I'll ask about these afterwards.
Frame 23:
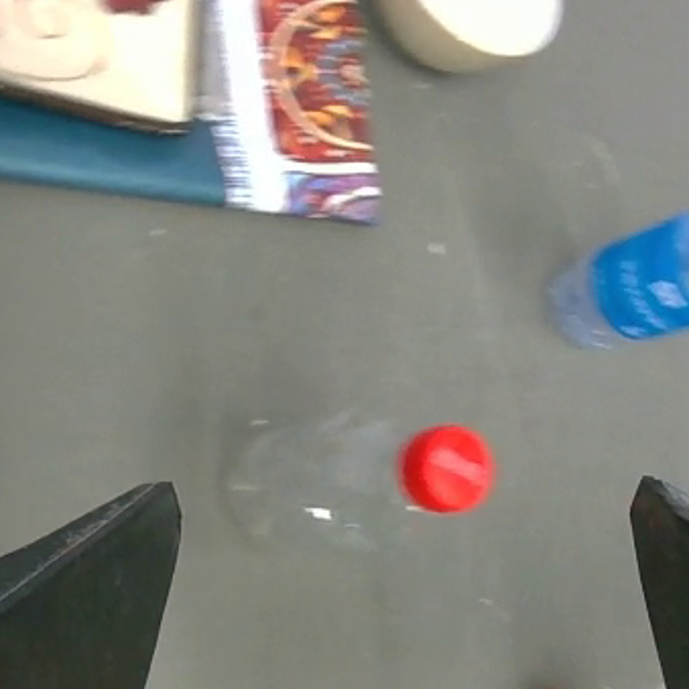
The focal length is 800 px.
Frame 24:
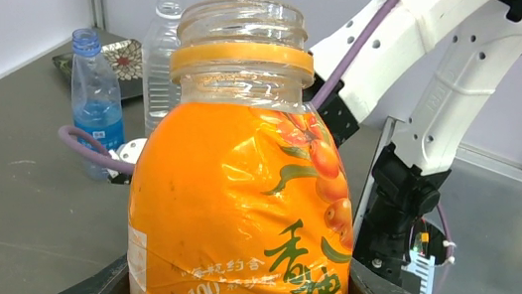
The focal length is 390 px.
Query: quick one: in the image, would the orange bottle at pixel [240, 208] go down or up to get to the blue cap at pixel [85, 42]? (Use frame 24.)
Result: Up
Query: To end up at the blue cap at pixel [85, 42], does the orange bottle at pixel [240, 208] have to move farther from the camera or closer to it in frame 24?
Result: Farther
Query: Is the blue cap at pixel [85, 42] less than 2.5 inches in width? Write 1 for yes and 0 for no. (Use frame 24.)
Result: 1
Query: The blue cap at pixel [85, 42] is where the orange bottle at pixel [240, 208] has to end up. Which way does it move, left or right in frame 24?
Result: Left
